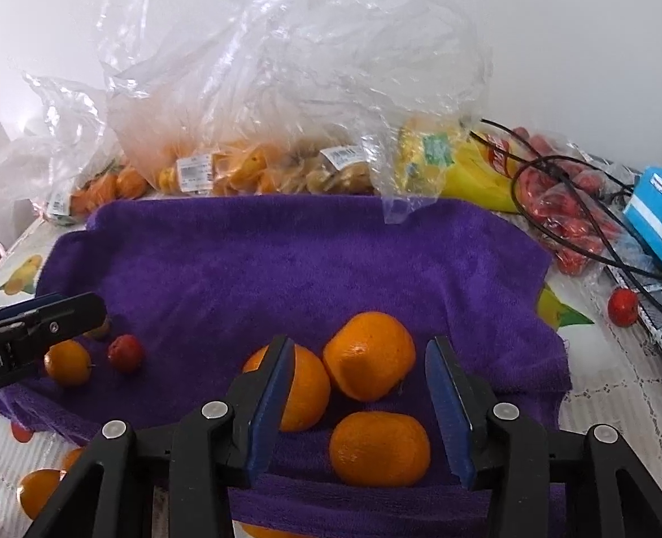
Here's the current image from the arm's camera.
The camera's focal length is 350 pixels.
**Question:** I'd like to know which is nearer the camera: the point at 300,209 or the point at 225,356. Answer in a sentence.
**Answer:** From the camera's viewpoint, the closer of the point at 300,209 and the point at 225,356 is the point at 225,356.

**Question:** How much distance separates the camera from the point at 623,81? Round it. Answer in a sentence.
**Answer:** The distance between the lens and the point at 623,81 is 11 inches.

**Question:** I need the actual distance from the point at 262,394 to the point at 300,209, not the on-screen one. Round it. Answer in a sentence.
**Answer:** A string stretched from the point at 262,394 to the point at 300,209 would measure 8 inches.

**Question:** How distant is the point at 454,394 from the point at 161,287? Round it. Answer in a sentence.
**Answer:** Between the point at 161,287 and the point at 454,394, the distance is 9 inches.

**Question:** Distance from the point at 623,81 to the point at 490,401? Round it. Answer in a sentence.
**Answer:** The distance from the point at 490,401 to the point at 623,81 is 18 inches.

